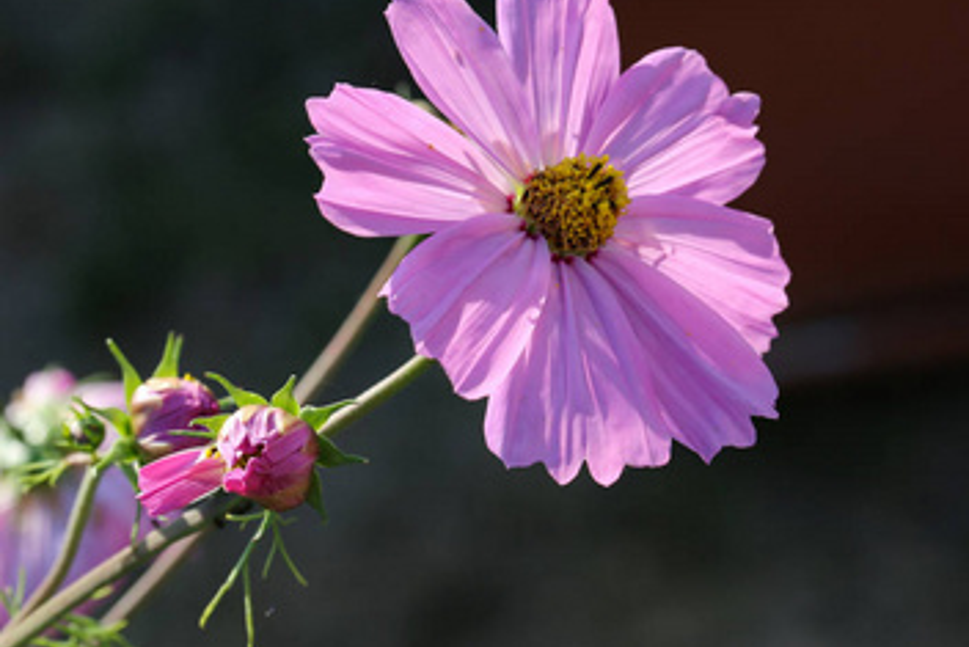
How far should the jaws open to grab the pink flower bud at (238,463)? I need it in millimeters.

12 millimeters.

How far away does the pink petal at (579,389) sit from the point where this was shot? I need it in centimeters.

33.5 centimeters.

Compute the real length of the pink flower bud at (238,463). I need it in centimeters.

2.4 centimeters.

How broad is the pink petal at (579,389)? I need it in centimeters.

2.1 centimeters.

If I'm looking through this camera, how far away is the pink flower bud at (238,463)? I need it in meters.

0.323 meters.

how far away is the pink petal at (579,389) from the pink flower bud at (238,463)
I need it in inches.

1.8 inches.

